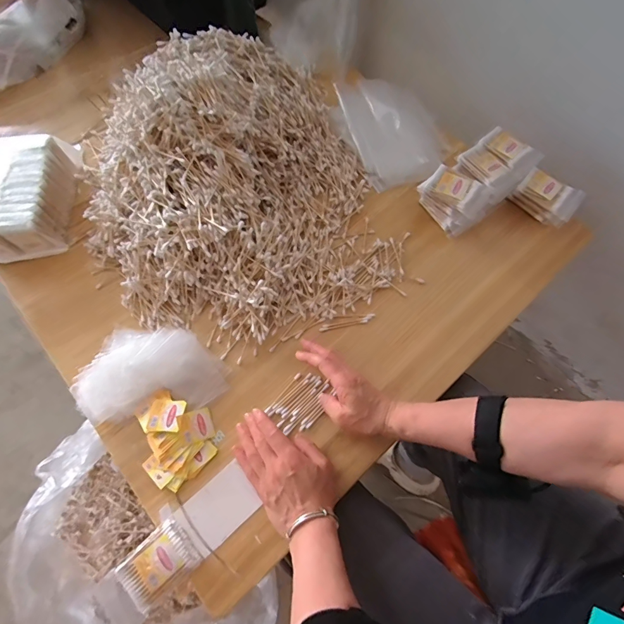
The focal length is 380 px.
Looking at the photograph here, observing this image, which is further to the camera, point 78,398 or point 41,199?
point 41,199

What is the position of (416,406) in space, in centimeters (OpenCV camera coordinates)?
(11.4, 10.3, 40.9)

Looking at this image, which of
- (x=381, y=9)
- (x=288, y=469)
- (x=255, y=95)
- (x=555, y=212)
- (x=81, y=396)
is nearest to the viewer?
(x=288, y=469)

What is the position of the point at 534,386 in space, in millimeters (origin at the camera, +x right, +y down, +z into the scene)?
(536, 181, 905)

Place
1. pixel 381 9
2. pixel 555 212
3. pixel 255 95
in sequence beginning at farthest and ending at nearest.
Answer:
pixel 381 9 → pixel 255 95 → pixel 555 212

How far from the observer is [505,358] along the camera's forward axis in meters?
0.951

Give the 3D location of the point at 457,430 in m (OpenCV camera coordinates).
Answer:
(0.146, 0.119, 0.376)

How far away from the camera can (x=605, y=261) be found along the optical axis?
0.629 meters

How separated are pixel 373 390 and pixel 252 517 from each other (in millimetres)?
206

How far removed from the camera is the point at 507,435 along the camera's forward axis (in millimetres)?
347

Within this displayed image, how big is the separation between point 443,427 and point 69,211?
64.1 cm

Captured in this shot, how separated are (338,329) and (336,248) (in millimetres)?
131

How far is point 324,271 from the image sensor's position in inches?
21.87

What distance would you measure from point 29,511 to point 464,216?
84.7 cm

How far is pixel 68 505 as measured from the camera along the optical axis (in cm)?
78.8

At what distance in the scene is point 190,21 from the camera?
79.7 cm

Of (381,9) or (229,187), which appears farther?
(381,9)

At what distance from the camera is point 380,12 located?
0.745 metres

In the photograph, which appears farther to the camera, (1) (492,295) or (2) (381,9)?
(2) (381,9)

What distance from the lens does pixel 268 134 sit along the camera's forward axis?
1.928 feet

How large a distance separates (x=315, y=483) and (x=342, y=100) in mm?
589

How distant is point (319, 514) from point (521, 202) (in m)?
0.510

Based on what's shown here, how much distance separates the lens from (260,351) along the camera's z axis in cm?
51.7
